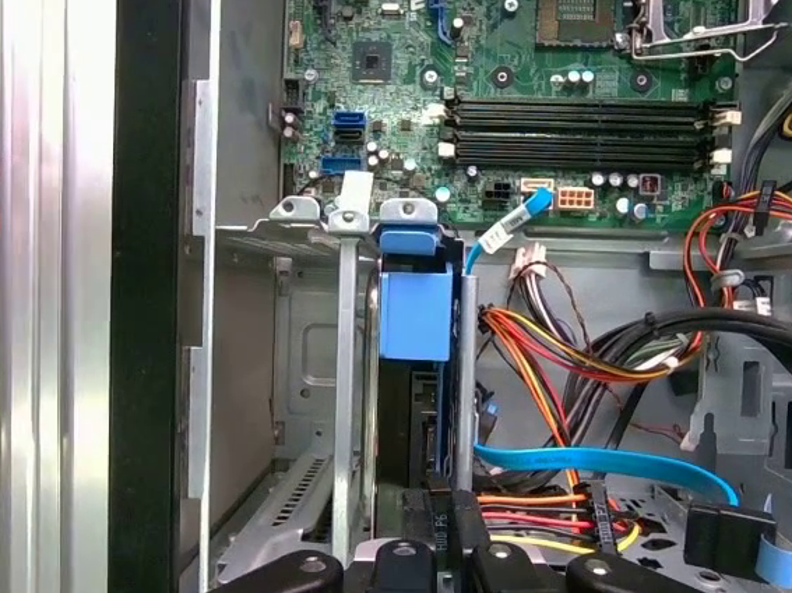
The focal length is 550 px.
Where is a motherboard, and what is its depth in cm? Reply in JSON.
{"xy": [482, 85], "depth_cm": 29.8}
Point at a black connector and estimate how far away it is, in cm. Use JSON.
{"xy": [725, 535], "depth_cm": 11.6}
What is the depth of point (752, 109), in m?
0.301
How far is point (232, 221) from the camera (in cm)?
24.3
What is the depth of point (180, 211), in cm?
15.3
